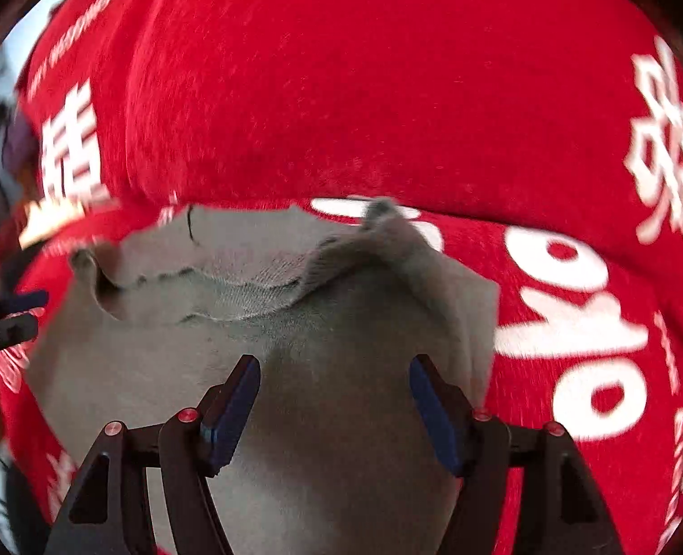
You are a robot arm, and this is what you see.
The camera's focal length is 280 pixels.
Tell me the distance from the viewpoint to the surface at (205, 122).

20.4 cm

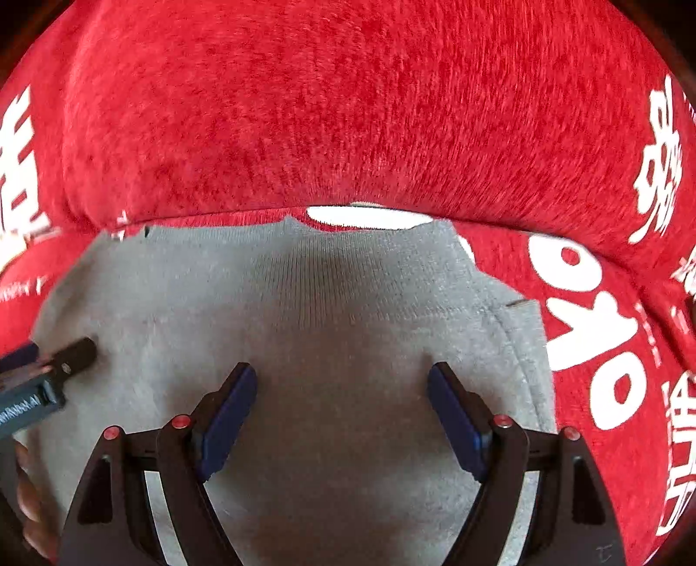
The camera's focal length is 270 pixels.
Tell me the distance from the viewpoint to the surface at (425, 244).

16.5 cm

